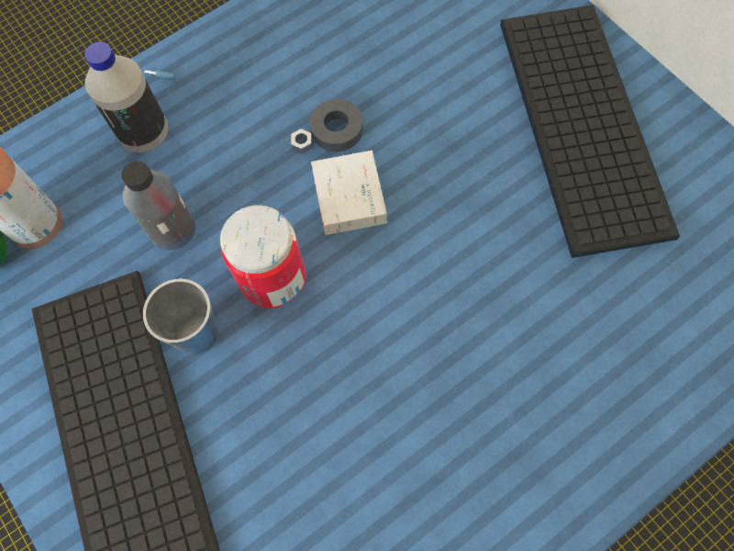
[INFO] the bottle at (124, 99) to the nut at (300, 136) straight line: 8.6 inches
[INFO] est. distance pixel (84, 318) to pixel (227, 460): 9.4 inches
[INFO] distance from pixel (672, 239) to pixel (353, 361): 16.0 inches
